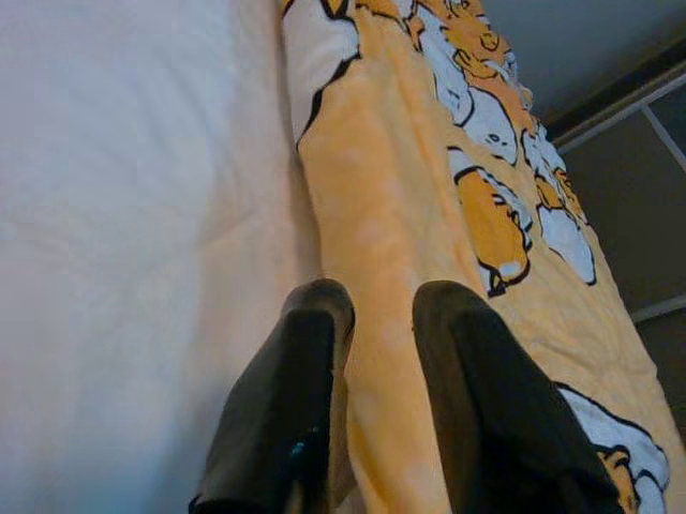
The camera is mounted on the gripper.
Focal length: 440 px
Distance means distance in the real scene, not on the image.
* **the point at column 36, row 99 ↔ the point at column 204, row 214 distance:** 0.074 m
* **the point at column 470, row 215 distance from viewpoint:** 0.357 m
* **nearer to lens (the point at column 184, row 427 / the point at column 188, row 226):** The point at column 184, row 427
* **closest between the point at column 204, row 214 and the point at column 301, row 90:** The point at column 204, row 214
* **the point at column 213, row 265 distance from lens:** 0.186 m
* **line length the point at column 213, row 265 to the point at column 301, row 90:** 0.135 m
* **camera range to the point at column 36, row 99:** 0.162 m
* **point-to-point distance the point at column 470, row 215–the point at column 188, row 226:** 0.242 m
